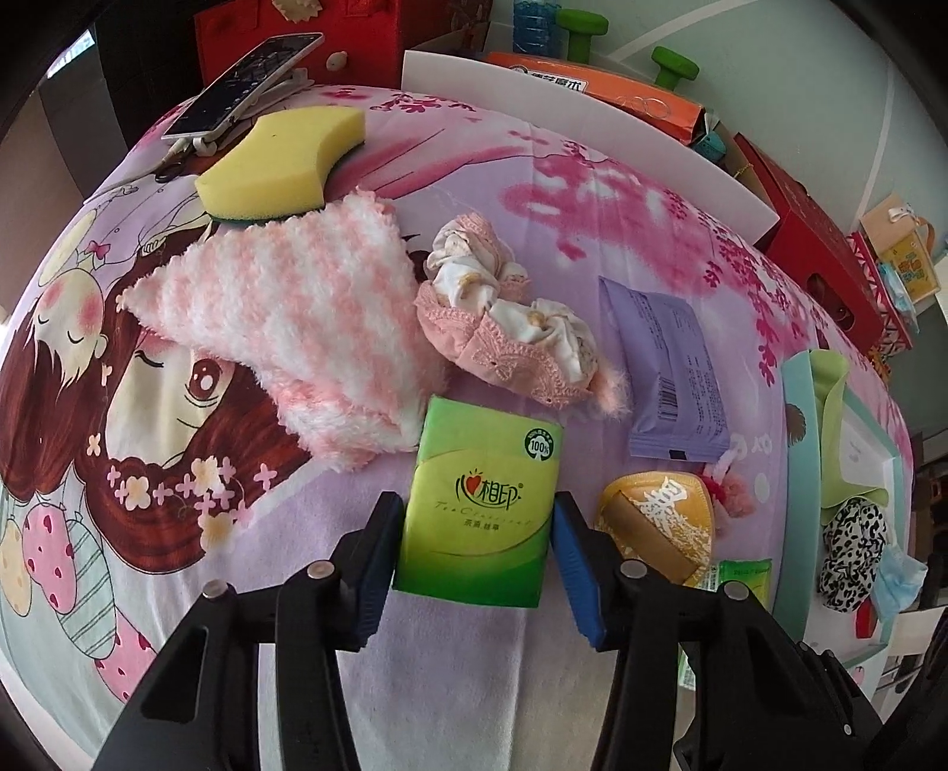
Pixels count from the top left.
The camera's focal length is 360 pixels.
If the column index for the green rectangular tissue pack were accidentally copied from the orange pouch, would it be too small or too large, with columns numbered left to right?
too large
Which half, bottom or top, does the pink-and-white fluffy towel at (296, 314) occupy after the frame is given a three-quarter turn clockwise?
bottom
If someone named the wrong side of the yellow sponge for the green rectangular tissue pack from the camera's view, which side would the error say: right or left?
left
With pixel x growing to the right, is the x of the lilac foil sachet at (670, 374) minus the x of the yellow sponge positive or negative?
positive
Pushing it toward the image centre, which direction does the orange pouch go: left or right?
left
